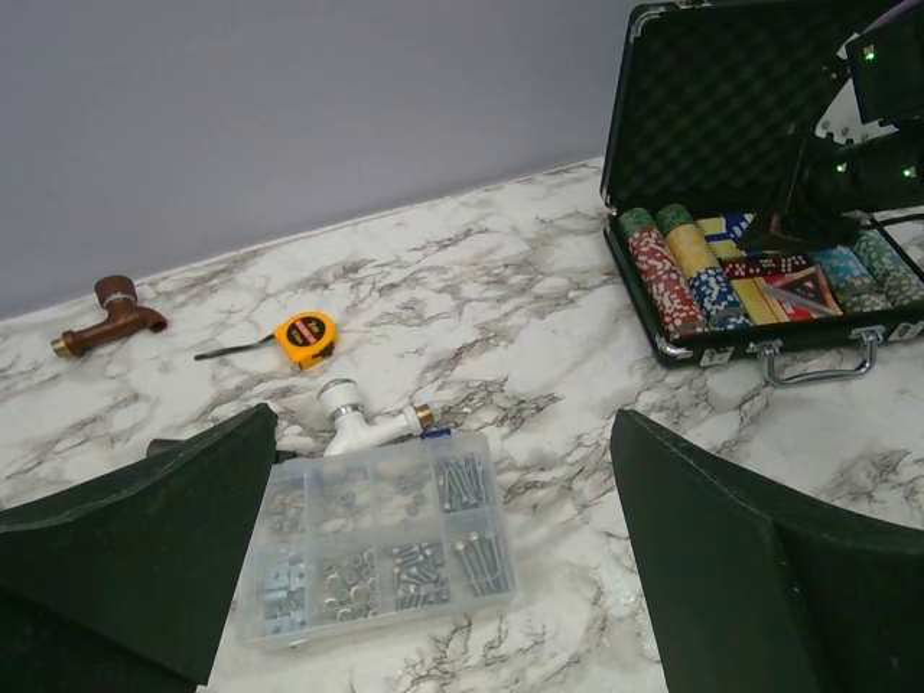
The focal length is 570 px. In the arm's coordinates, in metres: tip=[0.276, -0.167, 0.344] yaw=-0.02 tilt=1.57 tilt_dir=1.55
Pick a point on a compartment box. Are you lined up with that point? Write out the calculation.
Compartment box: pixel (378, 542)
Going straight down, the gripper lands at: (466, 671)
Offset right in the image ~ -0.070 m
Offset up in the image ~ 0.092 m
Image right, in the arm's axes = (cos(yaw), sin(yaw)) = (cos(-0.02), sin(-0.02)) = (1.000, -0.020)
Image up, in the arm's axes = (-sin(yaw), cos(yaw)) = (0.020, 1.000)
Move = offset right * image right + offset up * image up = -0.070 * (1.000, -0.020) + 0.092 * (0.020, 1.000) = (-0.068, 0.093) m
Goal = tip + move = (0.276, -0.167) + (-0.068, 0.093) = (0.208, -0.074) m
Length of the move = sqrt((-0.068)**2 + 0.093**2) = 0.115 m
Lined up (within 0.02 m)? 0.115 >= 0.02, so no
